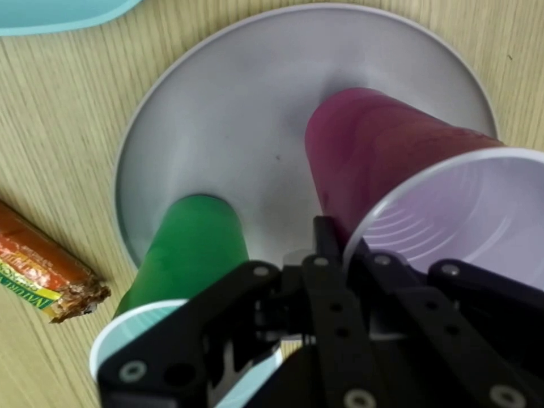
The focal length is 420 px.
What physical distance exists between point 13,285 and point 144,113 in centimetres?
15.5

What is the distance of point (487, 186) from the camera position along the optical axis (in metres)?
0.181

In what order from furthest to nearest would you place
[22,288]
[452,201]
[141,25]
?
1. [22,288]
2. [141,25]
3. [452,201]

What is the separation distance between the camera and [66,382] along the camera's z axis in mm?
383

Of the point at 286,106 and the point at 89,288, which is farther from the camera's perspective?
the point at 89,288

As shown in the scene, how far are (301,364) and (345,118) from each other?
136 mm

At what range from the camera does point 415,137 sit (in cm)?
14.5

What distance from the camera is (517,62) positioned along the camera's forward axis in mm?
265

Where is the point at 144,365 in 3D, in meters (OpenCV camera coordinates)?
(-0.027, 0.034, 0.087)

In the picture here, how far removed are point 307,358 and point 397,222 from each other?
138 mm

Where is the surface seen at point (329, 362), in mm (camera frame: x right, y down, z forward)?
(11, 31, 80)

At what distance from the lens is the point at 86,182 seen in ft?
0.917

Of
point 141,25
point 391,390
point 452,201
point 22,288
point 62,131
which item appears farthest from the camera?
point 22,288

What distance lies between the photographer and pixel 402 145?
14.4 cm

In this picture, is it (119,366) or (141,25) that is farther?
(141,25)

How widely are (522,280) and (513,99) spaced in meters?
0.157

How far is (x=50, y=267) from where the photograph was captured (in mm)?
284

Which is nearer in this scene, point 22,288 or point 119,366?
point 119,366

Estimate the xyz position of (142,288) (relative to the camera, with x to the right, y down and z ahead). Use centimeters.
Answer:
(-6.0, 3.9, 19.0)

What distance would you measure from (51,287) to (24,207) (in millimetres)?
60

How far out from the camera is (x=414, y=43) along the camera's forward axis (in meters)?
0.248

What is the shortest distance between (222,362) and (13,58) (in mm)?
226

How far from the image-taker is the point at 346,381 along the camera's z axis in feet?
0.248
